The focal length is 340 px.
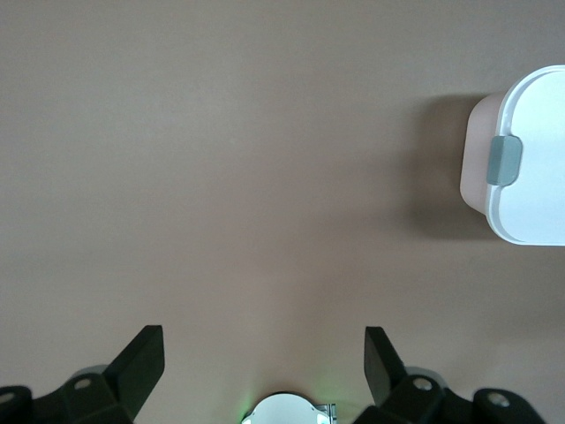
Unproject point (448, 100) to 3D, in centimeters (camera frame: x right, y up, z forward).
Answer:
(27.8, 19.6, 57.7)

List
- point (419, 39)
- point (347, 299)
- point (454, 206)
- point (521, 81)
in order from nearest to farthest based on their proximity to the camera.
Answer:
1. point (521, 81)
2. point (419, 39)
3. point (454, 206)
4. point (347, 299)

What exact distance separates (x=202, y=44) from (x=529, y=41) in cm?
53.4

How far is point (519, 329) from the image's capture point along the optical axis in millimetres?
682

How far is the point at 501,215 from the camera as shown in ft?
1.542

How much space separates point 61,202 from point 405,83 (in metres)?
0.645

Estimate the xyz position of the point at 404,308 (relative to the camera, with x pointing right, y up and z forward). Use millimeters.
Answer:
(235, -183, 671)

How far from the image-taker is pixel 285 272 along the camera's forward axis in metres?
0.653

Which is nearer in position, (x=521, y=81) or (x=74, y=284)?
(x=521, y=81)

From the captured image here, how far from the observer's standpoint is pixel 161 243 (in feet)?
2.096

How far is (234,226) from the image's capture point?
63.1 centimetres

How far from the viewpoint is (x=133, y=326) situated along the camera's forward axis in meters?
0.681

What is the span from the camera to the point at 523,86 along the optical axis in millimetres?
434

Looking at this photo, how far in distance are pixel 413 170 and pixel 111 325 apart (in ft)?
2.143

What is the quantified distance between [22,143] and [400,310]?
2.492ft

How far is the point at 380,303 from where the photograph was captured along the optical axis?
0.668 metres

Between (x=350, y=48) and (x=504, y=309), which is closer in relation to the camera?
(x=350, y=48)

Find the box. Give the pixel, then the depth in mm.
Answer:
(530, 169), 455 mm
